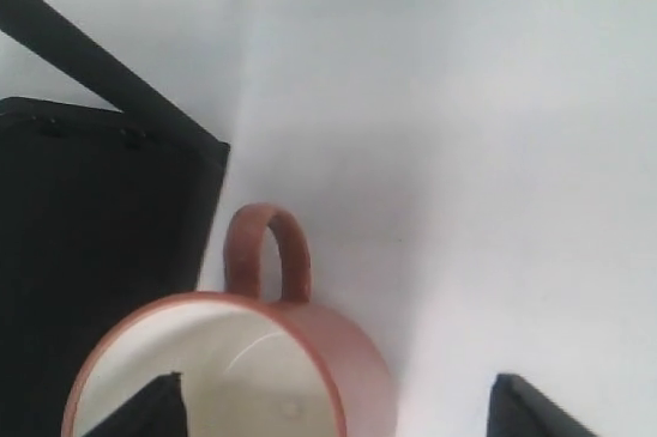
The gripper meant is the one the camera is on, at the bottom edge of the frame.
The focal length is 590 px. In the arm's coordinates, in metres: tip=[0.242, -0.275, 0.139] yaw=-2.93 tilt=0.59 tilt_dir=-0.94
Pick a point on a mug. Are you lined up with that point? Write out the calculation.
Mug: at (361, 383)
Spot straight below the gripper: (411, 392)
Error right in the image ≈ -0.008 m
Error up in the image ≈ 0.005 m
Image right, in the arm's axes = (cos(yaw), sin(yaw)) = (cos(-2.93), sin(-2.93)) = (-0.978, -0.210)
Image up, in the arm's axes = (-sin(yaw), cos(yaw)) = (0.210, -0.978)
Move = error right × image right + error up × image up = -0.008 × (-0.978, -0.210) + 0.005 × (0.210, -0.978) = (0.009, -0.003) m
Goal = tip + move = (0.242, -0.275) + (0.009, -0.003) = (0.251, -0.278) m
Distance to move = √(0.009² + (-0.003)²) = 0.009 m
Lined up (within 0.02 m)? 0.009 < 0.02, so yes
